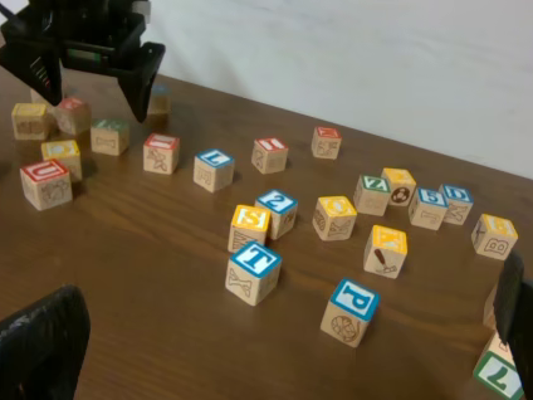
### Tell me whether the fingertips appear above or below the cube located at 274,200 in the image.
below

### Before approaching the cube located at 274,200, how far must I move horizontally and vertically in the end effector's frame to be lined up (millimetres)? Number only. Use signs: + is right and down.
[-15, 107]

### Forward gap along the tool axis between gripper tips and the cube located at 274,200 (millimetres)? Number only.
257

